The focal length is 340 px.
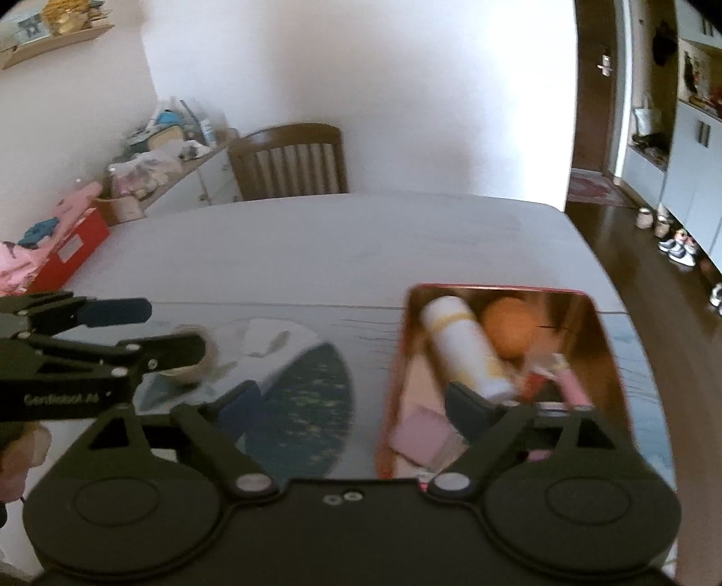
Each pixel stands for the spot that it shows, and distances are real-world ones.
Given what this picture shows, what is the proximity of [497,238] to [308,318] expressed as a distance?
11.28 inches

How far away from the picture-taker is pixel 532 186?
1.095m

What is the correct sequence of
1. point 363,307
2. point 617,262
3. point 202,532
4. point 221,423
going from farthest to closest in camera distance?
1. point 617,262
2. point 363,307
3. point 221,423
4. point 202,532

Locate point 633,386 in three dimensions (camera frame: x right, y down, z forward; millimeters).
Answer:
(280, 78, 242)

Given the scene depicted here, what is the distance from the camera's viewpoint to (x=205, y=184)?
1.013 meters

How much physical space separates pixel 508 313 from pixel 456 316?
4.6cm

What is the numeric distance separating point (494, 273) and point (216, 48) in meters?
1.262

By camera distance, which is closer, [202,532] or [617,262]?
[202,532]

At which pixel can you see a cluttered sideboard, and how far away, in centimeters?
[172,153], 89.5 centimeters

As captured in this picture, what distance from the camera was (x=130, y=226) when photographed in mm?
722

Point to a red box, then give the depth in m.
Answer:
[397,361], 0.242 m

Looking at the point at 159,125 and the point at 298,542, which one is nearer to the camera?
the point at 298,542

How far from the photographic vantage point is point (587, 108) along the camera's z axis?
1.866m

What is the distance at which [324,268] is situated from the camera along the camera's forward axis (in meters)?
0.447

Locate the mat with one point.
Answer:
(307, 397)

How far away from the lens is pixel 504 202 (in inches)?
20.28

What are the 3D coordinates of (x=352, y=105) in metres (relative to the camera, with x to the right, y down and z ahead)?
(-0.005, -0.716, 1.026)

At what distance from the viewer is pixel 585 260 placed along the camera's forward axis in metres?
0.386

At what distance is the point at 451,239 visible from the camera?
0.457 m

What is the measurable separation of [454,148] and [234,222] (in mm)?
856
